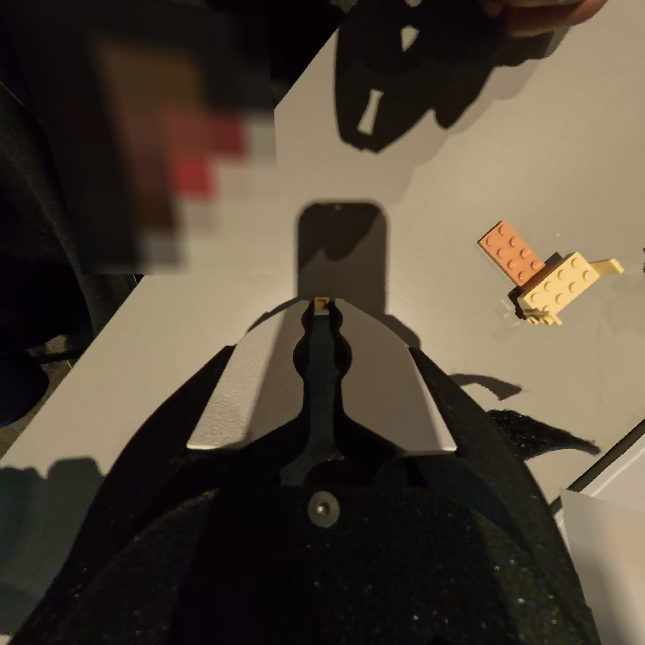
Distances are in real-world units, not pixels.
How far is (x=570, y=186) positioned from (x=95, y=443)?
292mm

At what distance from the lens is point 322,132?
0.468 ft

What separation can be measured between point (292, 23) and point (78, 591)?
1.264 ft

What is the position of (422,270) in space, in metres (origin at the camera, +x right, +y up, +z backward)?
(0.053, 0.027, -0.143)

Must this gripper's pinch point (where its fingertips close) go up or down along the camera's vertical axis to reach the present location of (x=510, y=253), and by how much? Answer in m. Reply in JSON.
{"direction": "up", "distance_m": 0.025}

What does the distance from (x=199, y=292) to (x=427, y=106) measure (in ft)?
0.509

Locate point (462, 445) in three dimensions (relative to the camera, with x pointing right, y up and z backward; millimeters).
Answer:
(34, -29, -65)

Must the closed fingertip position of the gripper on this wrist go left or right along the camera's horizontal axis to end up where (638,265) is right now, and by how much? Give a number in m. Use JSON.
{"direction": "right", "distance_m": 0.159}

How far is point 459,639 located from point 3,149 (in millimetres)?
243

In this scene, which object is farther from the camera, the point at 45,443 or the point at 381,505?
the point at 45,443

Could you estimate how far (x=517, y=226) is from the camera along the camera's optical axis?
0.457 ft

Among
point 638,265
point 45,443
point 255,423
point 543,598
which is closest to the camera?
point 543,598

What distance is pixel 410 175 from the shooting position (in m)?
0.141

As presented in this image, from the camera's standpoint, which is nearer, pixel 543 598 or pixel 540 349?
pixel 543 598

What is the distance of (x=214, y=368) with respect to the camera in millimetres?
85

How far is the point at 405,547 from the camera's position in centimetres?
4.5

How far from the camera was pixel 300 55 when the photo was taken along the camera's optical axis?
253 millimetres

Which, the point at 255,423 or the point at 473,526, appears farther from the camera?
the point at 255,423

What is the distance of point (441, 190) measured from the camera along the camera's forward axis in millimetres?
141

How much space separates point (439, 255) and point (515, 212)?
4.4 centimetres

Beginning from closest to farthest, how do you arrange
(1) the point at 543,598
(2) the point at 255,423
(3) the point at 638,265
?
(1) the point at 543,598 → (2) the point at 255,423 → (3) the point at 638,265

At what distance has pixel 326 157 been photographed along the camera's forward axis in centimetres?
14.3

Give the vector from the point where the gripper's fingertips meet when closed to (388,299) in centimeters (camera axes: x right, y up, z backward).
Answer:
(3.5, 0.3, -0.1)

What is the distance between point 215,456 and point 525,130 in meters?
0.196

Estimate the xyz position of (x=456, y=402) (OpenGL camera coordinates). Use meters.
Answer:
(0.037, -0.022, -0.076)

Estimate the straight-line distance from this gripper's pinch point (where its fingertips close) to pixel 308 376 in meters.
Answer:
0.040

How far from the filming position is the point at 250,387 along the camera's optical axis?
7.9 centimetres
